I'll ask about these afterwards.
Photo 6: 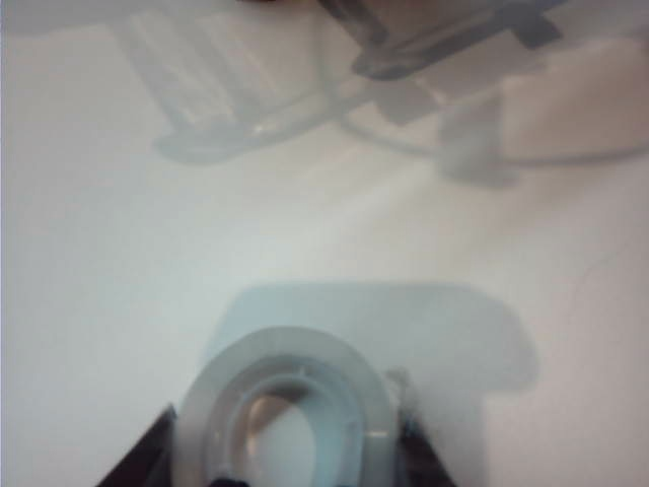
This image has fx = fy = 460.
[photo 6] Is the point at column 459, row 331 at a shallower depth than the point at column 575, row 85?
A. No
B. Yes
B
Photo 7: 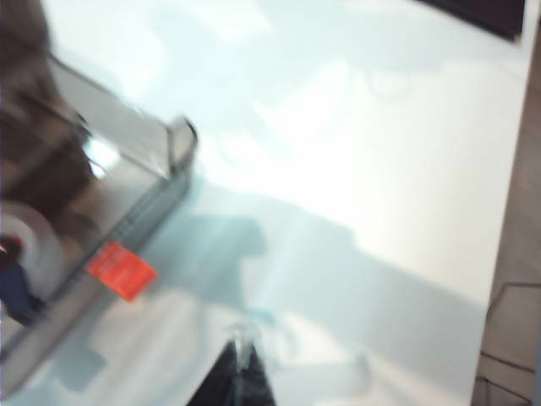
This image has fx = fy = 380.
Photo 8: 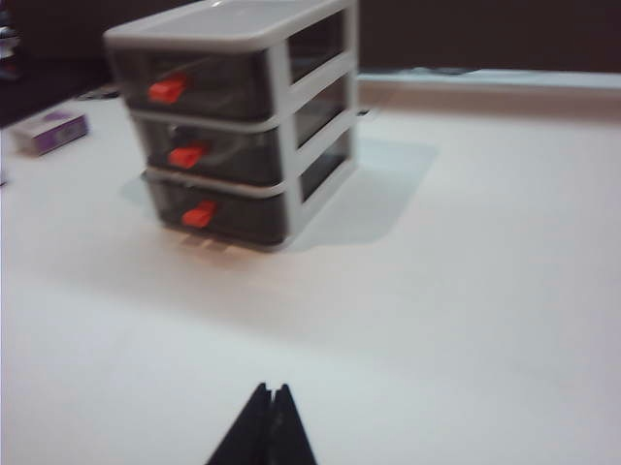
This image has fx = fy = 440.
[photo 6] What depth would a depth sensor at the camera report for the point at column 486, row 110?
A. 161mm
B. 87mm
A
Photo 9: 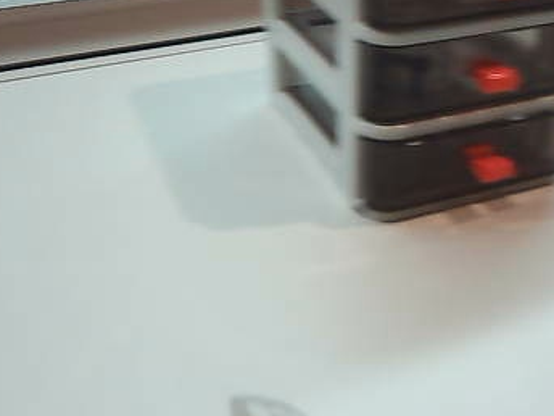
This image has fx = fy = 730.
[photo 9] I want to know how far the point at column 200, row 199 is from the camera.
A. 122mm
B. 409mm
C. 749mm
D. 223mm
B
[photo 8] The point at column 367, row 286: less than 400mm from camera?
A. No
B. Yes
B
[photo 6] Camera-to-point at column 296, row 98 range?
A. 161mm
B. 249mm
A
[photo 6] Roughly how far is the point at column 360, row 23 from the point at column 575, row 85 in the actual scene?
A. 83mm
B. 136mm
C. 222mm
A
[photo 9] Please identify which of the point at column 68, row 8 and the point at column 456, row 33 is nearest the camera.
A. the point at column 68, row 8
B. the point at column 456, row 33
B
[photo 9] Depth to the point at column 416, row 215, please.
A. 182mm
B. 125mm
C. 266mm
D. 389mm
D
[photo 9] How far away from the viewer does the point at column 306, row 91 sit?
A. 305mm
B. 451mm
B
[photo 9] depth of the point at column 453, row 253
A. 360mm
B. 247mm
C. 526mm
A
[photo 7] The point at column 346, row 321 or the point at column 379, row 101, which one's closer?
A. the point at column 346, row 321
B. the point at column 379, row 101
A
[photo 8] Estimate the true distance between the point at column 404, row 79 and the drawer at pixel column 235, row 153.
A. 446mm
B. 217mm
A
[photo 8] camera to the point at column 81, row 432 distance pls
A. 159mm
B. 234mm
B
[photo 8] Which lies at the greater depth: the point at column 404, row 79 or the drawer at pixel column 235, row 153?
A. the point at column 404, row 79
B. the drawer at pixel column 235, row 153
A
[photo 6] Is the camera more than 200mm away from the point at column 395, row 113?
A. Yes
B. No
B
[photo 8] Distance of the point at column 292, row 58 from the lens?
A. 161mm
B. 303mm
B
